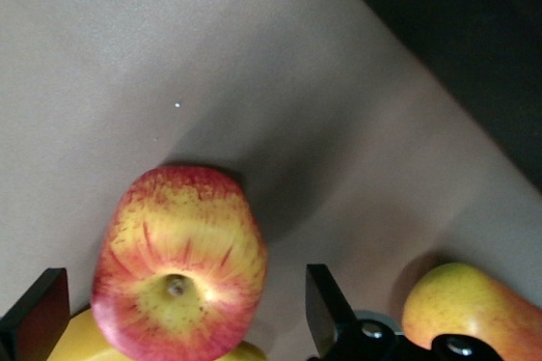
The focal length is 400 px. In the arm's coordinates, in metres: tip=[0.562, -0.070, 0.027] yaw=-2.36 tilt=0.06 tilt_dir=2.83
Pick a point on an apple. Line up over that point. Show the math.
Apple: pixel (179, 244)
Where the gripper would land: (189, 274)
Offset right in the picture ≈ -0.002 m
Offset up in the picture ≈ 0.023 m
Picture right, in the arm's axes = (cos(yaw), sin(yaw)) = (cos(-2.36), sin(-2.36)) = (-0.710, -0.704)
Picture up, in the arm's axes = (-sin(yaw), cos(yaw)) = (0.704, -0.710)
Move = offset right × picture right + offset up × picture up = -0.002 × (-0.710, -0.704) + 0.023 × (0.704, -0.710) = (0.018, -0.015) m
Goal = tip + move = (0.562, -0.070) + (0.018, -0.015) = (0.580, -0.085) m
Length of the move = √(0.018² + (-0.015)²) = 0.023 m
Lined up before moving (within 0.02 m)? 0.023 ≥ 0.02, so no
